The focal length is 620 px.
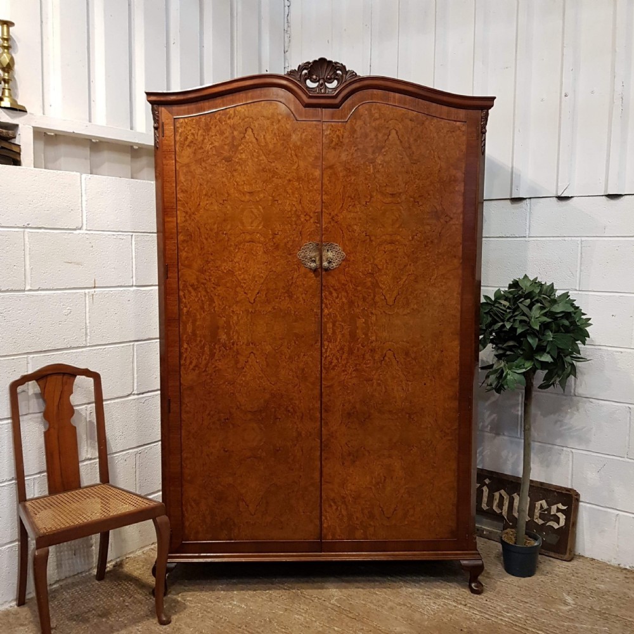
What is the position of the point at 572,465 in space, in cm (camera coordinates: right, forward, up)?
(105, 255, -61)

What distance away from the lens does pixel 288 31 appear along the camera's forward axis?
311 cm

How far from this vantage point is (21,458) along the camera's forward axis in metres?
2.08

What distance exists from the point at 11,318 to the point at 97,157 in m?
0.72

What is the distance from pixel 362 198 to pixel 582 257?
980 millimetres

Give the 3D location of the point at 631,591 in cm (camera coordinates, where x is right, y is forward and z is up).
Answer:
(116, 228, -101)

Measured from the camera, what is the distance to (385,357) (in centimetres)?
219

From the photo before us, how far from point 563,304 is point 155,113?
1575 mm

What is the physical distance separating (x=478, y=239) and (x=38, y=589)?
5.87 feet

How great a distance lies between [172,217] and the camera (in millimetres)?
2129

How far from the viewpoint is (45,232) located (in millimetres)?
2193

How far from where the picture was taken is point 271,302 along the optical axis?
2164 mm

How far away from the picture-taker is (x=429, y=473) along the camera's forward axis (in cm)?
224

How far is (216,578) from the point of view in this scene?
2340 millimetres

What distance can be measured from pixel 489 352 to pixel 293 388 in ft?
3.29

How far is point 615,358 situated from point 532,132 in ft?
3.18

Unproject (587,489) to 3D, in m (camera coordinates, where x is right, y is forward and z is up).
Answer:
(1.10, 2.52, -0.70)

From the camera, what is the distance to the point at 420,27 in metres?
2.73
